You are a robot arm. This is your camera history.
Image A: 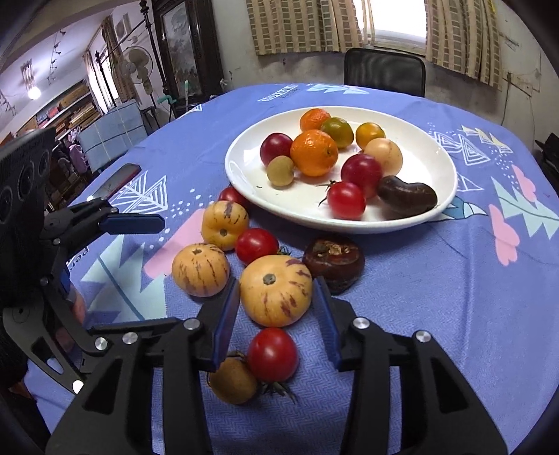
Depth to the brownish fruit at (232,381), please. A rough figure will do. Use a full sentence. The camera depth at the brownish fruit at (232,381) is 89 mm.
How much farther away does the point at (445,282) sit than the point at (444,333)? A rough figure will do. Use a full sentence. The extra depth of the point at (445,282) over the point at (444,333) is 24 mm.
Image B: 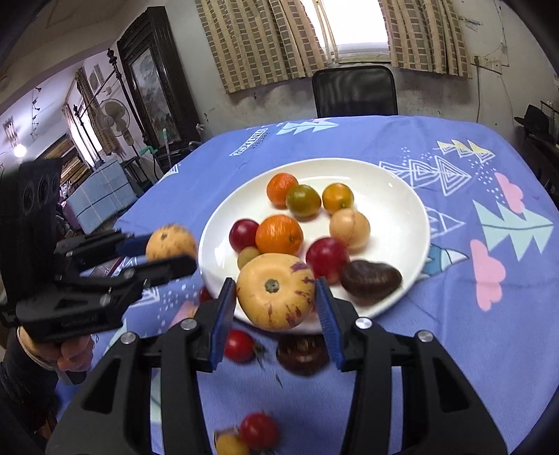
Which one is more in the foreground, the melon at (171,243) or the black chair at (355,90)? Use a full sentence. Looking at the melon at (171,243) and the black chair at (355,90), what sits nearer the lens is the melon.
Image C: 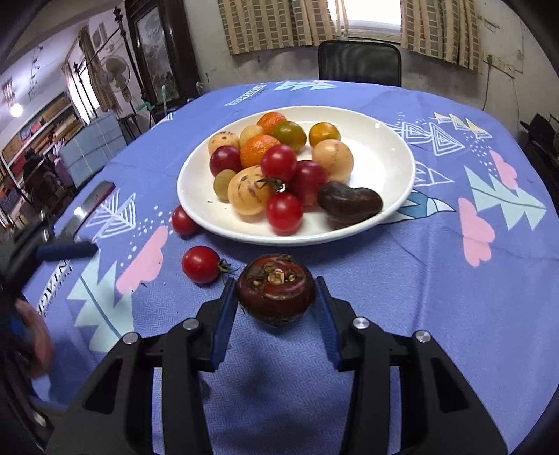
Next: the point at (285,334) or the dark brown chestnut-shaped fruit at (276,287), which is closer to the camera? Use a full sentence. Of the point at (285,334) and the dark brown chestnut-shaped fruit at (276,287), the camera is closer to the dark brown chestnut-shaped fruit at (276,287).
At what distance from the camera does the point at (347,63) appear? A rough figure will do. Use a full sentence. Measured from the camera, the point at (347,63) is 792 mm away.
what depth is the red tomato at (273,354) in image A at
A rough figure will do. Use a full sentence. The distance between the camera and the red tomato at (273,354) in image A comes out to 96 mm.
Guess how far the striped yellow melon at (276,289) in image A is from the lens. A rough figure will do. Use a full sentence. The striped yellow melon at (276,289) in image A sits 115 mm from the camera.
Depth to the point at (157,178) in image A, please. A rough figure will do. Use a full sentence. The camera sees the point at (157,178) in image A at a depth of 285 mm.
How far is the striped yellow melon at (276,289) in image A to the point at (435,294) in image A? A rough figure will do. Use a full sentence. The distance from the striped yellow melon at (276,289) in image A to the point at (435,294) in image A is 114 mm.
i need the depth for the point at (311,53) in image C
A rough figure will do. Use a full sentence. Along the camera's viewing axis, the point at (311,53) in image C is 963 mm out.
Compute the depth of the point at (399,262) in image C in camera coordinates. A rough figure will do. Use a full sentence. As far as I can tell, the point at (399,262) in image C is 145 mm from the camera.
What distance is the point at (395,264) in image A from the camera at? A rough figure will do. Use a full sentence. The camera sees the point at (395,264) in image A at a depth of 140 mm.
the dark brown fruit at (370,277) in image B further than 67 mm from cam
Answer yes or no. Yes
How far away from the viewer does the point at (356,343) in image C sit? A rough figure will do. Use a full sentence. The depth of the point at (356,343) in image C is 69 mm.
